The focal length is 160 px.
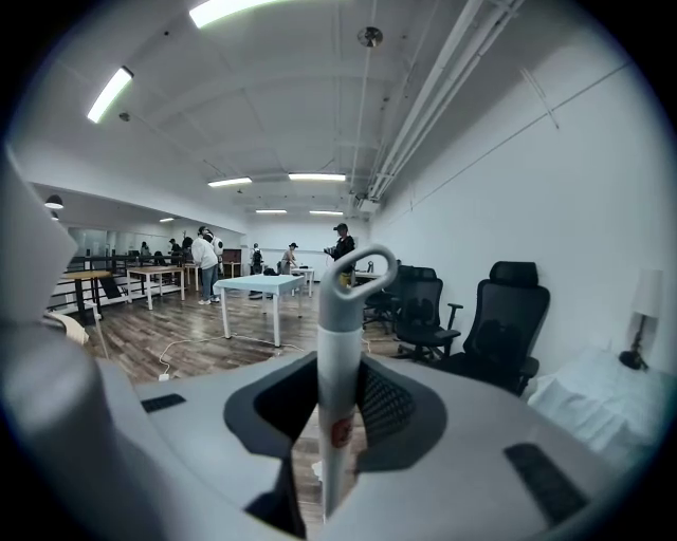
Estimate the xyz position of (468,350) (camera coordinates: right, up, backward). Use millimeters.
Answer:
(957, -571, -940)

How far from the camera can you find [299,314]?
9.355 ft

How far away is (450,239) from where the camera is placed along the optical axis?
1.68m

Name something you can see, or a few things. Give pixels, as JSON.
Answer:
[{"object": "broom handle", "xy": [339, 359]}]

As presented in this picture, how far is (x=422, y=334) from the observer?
1311 mm

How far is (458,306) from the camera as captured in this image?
123.4cm

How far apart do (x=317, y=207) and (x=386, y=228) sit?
297.4 centimetres

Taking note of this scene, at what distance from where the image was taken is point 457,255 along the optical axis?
60.74 inches

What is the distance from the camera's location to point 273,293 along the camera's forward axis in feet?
5.41

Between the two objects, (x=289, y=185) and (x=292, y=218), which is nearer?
(x=289, y=185)

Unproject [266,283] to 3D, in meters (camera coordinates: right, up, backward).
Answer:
(-0.835, -0.106, -1.698)

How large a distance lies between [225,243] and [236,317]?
490.3cm

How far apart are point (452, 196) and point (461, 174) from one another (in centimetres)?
28.1

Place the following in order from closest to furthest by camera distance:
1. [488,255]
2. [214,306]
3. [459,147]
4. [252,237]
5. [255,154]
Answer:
[488,255] < [459,147] < [214,306] < [255,154] < [252,237]

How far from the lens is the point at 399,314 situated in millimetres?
1731

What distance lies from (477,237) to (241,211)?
25.438ft

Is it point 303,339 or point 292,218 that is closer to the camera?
point 303,339

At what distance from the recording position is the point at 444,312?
1.70 metres
